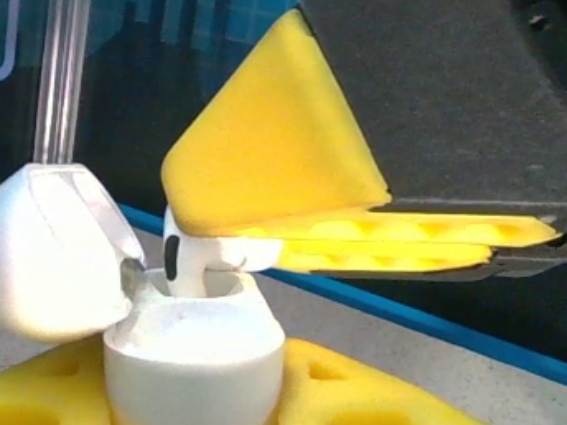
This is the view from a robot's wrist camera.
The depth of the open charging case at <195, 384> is 0.067 meters.
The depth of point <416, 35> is 0.099 meters.
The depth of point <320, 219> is 0.101 meters.
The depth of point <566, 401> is 0.600 meters.
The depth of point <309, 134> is 0.097 meters.
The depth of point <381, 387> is 0.078 meters.
